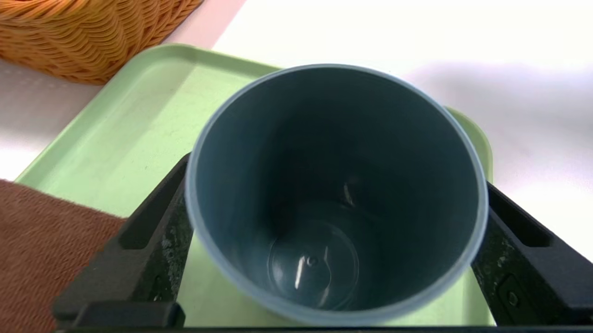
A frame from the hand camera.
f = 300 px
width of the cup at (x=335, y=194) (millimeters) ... 68
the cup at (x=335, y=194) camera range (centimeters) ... 14
